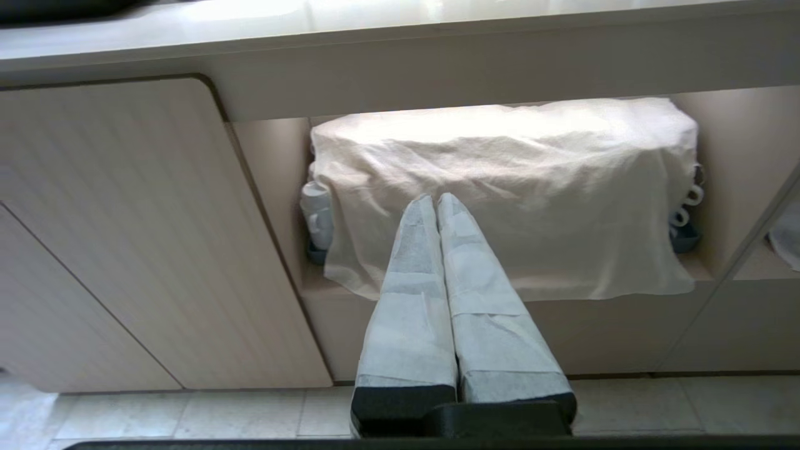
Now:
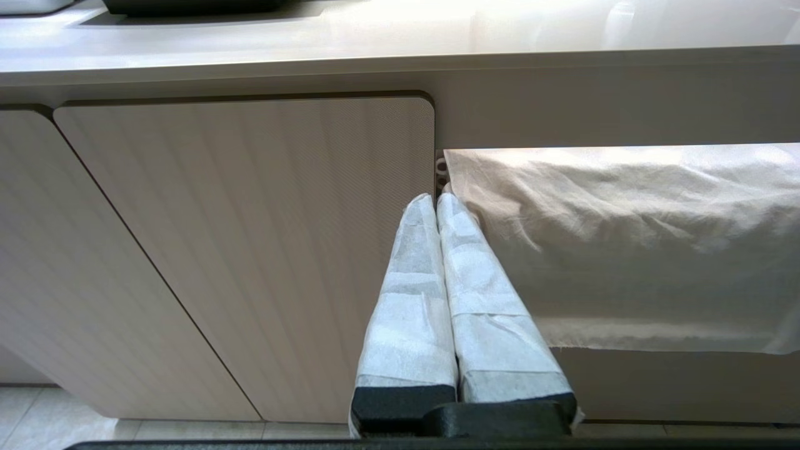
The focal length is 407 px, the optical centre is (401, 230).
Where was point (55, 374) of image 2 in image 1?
out of view
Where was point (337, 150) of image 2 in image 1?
[146, 127]
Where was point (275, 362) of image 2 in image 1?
[171, 327]
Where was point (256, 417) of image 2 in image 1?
[178, 386]
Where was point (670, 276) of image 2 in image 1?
[505, 234]
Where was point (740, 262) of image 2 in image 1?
[562, 218]
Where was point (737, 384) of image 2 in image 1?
[590, 332]
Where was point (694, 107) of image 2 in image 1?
[420, 76]
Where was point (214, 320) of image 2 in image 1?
[104, 287]
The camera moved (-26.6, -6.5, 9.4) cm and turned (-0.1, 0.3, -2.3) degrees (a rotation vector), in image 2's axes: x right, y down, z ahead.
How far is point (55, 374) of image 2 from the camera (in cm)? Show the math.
Match in image 1: out of view, so can't triangulate
Depth ~ 89.5 cm
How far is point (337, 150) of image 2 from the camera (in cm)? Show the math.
Match in image 1: (146, 127)
Lens distortion: small
With the camera's turn undone = (146, 127) rotated by (0.1, -0.3, 2.3) degrees = (147, 116)
Disparity in x = 147 - 337 = -190 px
Pixels from centre = 147 - 401 = -254 px
Depth = (focal length * move right - pixels from centre * move ahead) / disparity = (407 * (-26.6) - (-254) * 9.4) / (-190) = (-10826.2 - (-2387.6)) / (-190) = -8438.6 / (-190) = 44.4 cm
